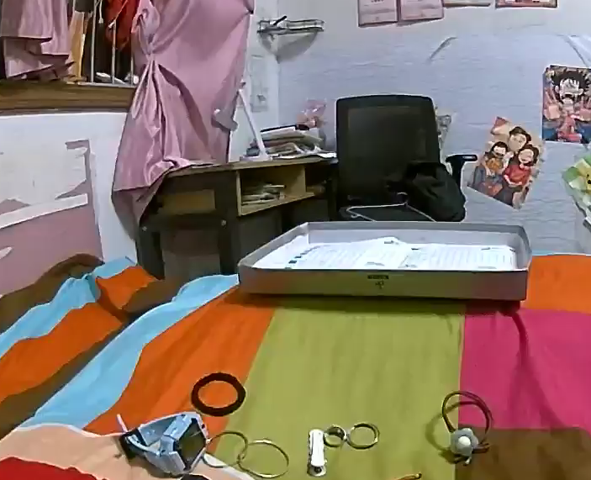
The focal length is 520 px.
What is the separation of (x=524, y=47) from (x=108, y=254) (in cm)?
195.2

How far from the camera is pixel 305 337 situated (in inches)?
21.96

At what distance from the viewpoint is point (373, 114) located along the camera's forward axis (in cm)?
228.8

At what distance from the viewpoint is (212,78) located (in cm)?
194.3

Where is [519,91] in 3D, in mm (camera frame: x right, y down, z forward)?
(989, -729, 2183)

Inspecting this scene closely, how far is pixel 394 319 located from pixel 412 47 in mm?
2112

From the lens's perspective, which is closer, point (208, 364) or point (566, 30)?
point (208, 364)

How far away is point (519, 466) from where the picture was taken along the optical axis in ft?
1.172

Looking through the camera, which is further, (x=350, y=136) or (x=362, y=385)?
(x=350, y=136)

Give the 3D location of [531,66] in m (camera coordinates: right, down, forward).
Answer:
(1.036, -0.851, 2.141)

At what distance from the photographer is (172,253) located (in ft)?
5.438

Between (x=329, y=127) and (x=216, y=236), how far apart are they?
113.8 cm

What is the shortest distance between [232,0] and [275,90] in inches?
28.33

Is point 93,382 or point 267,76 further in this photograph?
point 267,76

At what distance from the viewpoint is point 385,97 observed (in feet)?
7.618

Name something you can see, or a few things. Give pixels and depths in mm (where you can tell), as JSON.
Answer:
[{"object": "blue watch", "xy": [169, 444], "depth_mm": 397}, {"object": "bead", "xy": [463, 437], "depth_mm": 393}, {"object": "grey tray", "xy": [386, 280], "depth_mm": 559}, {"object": "black ring band", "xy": [219, 393]}]

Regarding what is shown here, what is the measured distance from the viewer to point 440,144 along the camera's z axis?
236.5cm

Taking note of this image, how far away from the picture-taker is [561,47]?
2.071 metres
